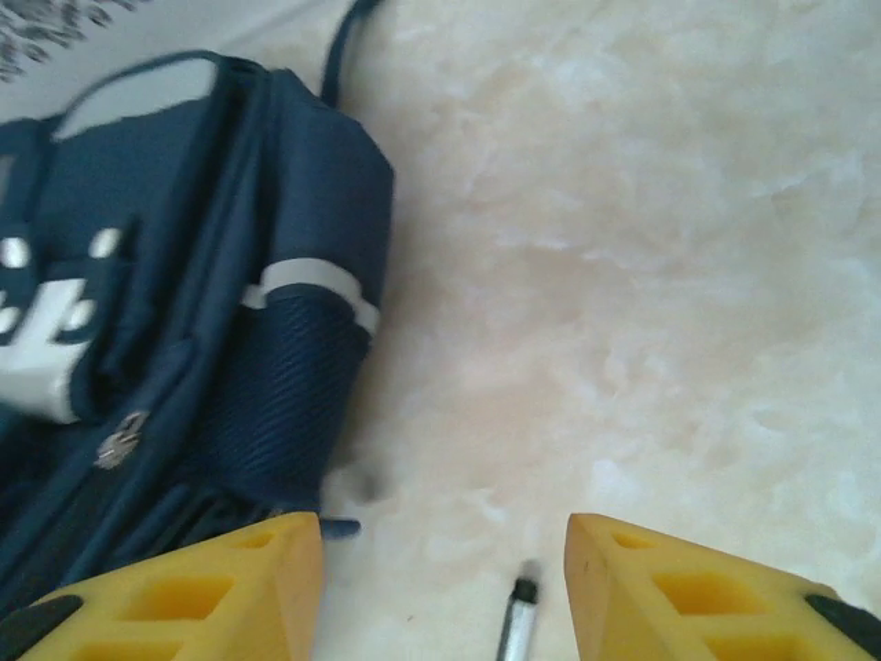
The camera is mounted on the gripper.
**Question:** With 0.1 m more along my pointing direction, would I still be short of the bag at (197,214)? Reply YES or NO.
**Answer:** YES

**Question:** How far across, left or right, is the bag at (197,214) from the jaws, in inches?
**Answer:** 4 in left

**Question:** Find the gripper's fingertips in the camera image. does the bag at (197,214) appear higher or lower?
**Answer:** higher

